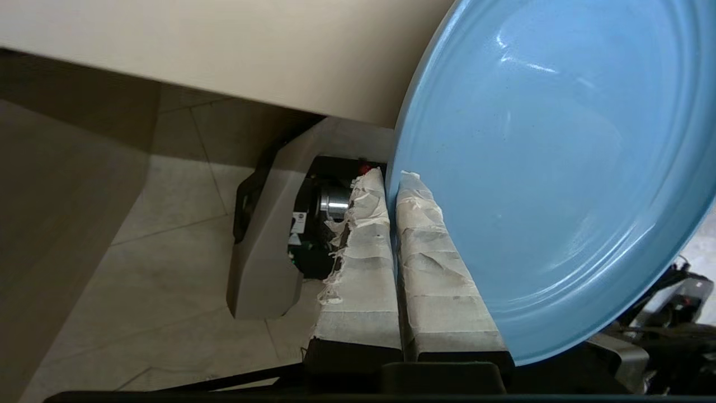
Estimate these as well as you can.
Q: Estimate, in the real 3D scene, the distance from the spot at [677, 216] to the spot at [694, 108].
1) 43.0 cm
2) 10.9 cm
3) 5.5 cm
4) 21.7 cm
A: 3
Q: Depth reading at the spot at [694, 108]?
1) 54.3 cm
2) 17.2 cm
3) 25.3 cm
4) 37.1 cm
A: 2
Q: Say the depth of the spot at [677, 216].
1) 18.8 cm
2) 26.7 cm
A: 1
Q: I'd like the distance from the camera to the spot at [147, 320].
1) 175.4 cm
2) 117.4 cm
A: 2
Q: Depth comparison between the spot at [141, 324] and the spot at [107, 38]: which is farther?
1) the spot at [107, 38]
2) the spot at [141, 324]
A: 2
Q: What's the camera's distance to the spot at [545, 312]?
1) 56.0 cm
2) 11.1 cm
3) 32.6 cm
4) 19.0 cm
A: 4
